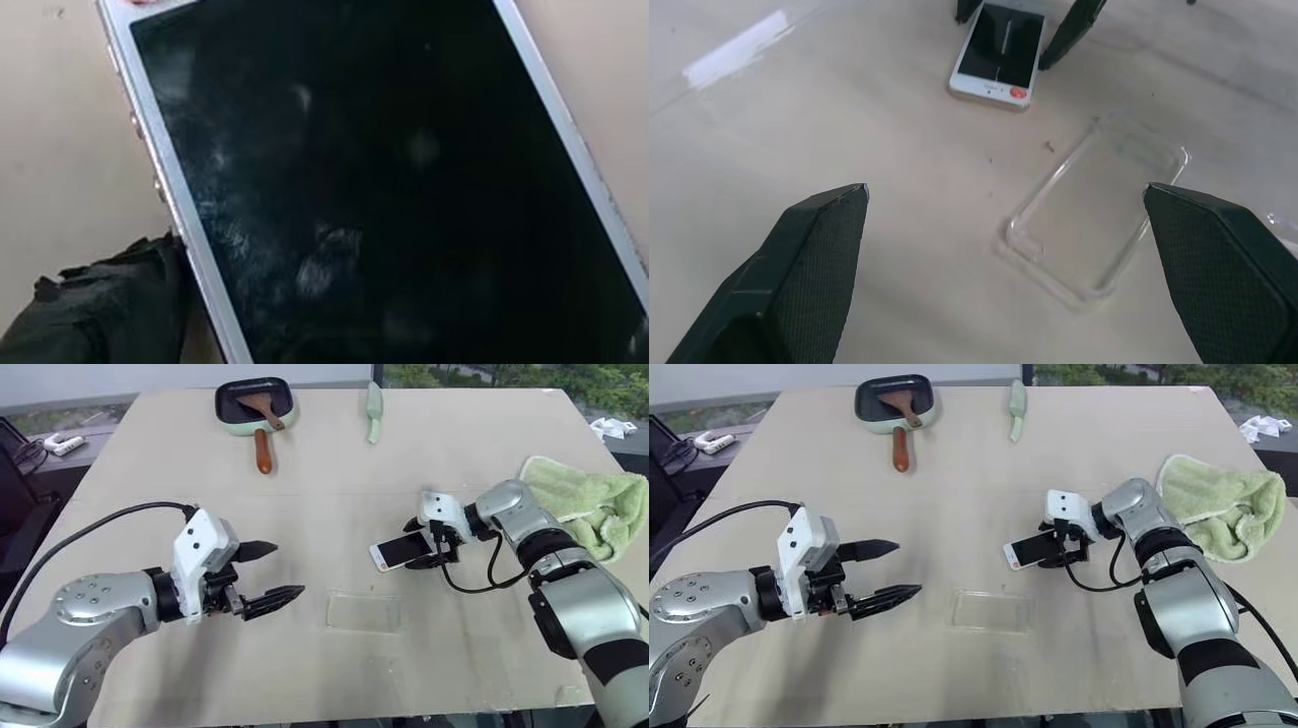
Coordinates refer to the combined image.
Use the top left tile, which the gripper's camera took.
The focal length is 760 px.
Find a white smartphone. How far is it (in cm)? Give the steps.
Location: (418, 276)
Opposite edges: (224, 359), (617, 213)
Size in the image = √((617 - 224)² + (359 - 213)²) = 419 px
Real size ≈ 5.6 cm
Distance from the camera = focal length × real size / size in the image = 760 × 5.6 / 419 = 10.2 cm
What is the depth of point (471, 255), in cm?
10.1
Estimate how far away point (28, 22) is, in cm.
11.4
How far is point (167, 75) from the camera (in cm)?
10.6
